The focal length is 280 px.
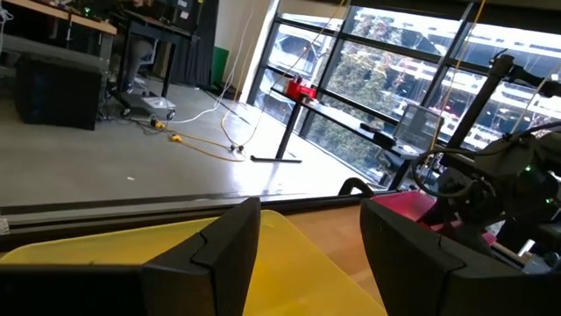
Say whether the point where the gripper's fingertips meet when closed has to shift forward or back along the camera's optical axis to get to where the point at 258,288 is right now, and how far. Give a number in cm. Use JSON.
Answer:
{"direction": "forward", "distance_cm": 21.5}

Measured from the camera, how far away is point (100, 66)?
7.571 feet

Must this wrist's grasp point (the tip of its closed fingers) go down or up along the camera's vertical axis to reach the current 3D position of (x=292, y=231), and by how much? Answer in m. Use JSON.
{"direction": "down", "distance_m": 0.066}

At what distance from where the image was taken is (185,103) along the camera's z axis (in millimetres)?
4012

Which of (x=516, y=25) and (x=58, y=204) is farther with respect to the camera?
(x=516, y=25)

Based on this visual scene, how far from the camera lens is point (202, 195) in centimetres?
207.0

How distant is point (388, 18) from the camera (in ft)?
11.736

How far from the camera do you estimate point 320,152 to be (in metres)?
4.115

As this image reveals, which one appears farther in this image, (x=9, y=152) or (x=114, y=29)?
(x=114, y=29)

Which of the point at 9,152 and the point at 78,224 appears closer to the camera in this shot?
the point at 78,224

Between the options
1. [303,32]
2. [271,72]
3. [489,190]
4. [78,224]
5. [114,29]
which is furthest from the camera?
[271,72]

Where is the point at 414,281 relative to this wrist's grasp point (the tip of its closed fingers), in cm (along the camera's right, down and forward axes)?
(2.2, 1.1, -4.0)

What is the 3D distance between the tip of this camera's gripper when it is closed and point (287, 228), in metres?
0.248

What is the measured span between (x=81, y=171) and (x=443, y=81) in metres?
3.532

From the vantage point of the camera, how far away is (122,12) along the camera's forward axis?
2.674 metres

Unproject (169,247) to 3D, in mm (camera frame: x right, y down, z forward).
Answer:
(-110, 83, 273)

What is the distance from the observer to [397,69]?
3.465 metres

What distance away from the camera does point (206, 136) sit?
3.149 m

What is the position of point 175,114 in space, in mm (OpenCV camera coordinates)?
(-1313, -566, 3461)

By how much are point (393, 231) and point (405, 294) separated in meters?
0.016

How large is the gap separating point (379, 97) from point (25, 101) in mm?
3483

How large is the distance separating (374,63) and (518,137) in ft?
11.748

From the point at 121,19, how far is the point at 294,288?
10.357 feet

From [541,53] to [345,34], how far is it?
2.164 meters

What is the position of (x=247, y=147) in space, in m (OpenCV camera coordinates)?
(-0.411, -0.161, 3.296)

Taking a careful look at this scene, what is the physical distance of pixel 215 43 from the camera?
478.4 cm

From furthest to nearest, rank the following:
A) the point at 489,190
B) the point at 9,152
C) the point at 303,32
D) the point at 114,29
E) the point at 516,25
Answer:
the point at 303,32 > the point at 516,25 > the point at 114,29 > the point at 9,152 > the point at 489,190
